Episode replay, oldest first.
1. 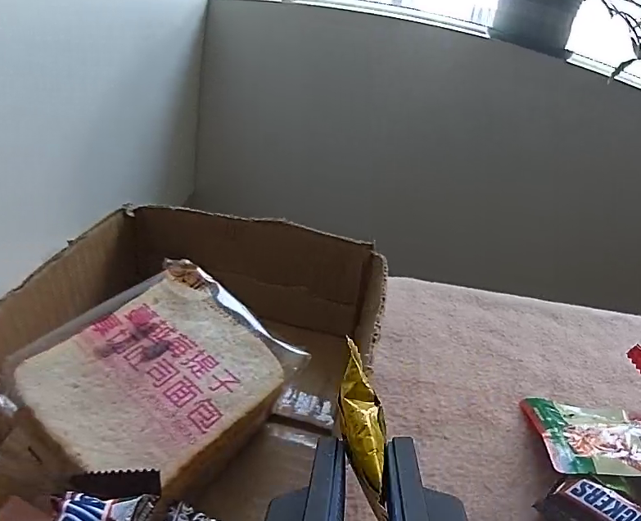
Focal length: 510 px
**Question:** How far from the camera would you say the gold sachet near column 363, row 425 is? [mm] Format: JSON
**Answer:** {"answer_mm": 111}

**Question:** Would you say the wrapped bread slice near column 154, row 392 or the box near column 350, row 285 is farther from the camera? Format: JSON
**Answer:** {"answer": "box"}

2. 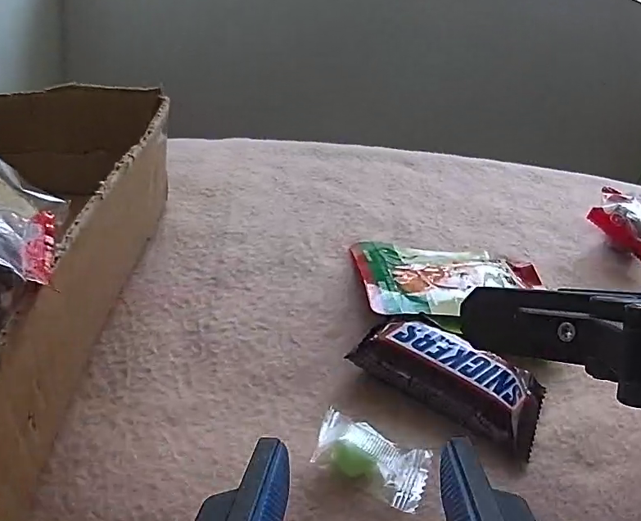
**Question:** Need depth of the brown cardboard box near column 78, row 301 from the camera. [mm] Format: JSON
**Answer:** {"answer_mm": 151}

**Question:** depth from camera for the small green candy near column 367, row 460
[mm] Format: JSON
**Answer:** {"answer_mm": 151}

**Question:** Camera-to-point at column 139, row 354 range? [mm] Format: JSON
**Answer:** {"answer_mm": 183}

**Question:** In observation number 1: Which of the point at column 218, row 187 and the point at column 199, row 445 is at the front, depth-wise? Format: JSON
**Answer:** {"answer": "point at column 199, row 445"}

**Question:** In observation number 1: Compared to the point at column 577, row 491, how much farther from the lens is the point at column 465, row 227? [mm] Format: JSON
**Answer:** {"answer_mm": 620}

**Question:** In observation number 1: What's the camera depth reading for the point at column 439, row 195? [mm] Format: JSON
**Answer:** {"answer_mm": 791}

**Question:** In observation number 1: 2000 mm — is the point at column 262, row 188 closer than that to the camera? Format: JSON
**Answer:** {"answer": true}

